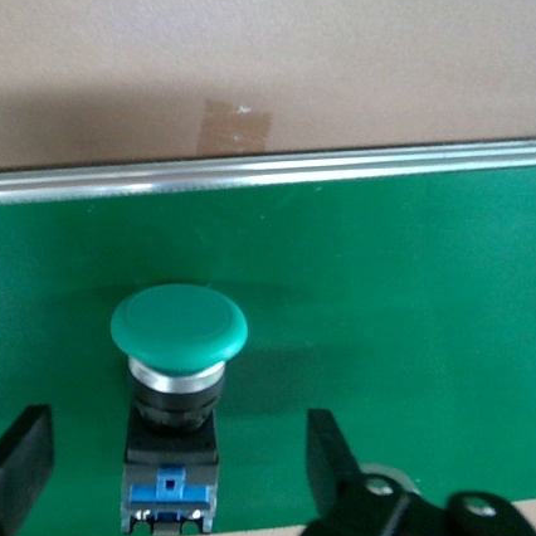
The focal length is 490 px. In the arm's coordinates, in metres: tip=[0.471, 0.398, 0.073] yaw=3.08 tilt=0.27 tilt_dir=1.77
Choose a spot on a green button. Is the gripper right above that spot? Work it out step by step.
Green button: at (176, 378)
Where the gripper would land: (183, 425)
Error right in the picture ≈ -0.002 m
Error up in the picture ≈ 0.031 m
Picture right, in the arm's axes = (cos(yaw), sin(yaw)) = (cos(3.08), sin(3.08)) = (-0.998, 0.062)
Picture up, in the arm's axes = (-sin(yaw), cos(yaw)) = (-0.062, -0.998)
Move = error right × picture right + error up × picture up = -0.002 × (-0.998, 0.062) + 0.031 × (-0.062, -0.998) = (0.000, -0.031) m
Target = tip + move = (0.471, 0.398) + (0.000, -0.031) = (0.471, 0.367) m
Distance to move = √(0.000² + (-0.031)²) = 0.031 m
Lined up (within 0.02 m)? 0.031 ≥ 0.02, so no
